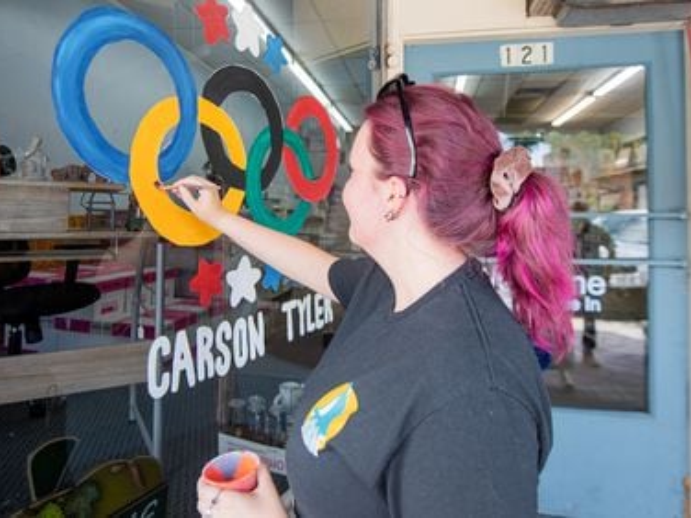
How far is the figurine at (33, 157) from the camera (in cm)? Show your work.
Opposite edges: (34, 136), (34, 179)
Physical size ≈ 7.8 cm
Size in pixels = 179 - 136 = 43 px
Focal length ≈ 600 px
Depth = focal length * physical size / size in pixels = 600 * 7.8 / 43 = 108.8 cm
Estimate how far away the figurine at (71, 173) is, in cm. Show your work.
Opposite edges: (49, 172), (92, 172)
Physical size ≈ 8.1 cm
Size in pixels = 92 - 49 = 43 px
Depth = focal length * physical size / size in pixels = 600 * 8.1 / 43 = 113.0 cm
